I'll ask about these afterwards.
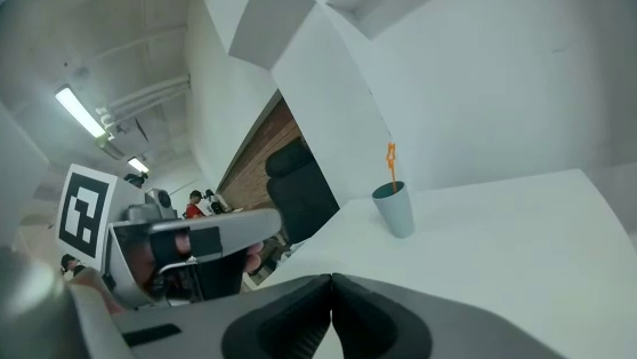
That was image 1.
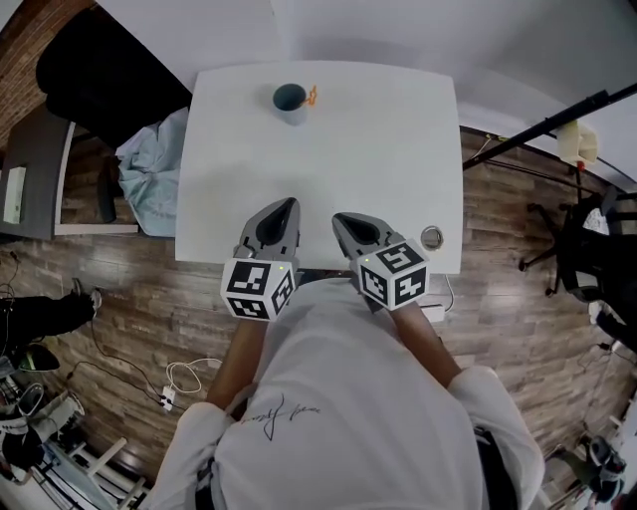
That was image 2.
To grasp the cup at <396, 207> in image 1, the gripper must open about 6.4 centimeters.
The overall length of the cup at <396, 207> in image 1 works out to 13.1 centimeters.
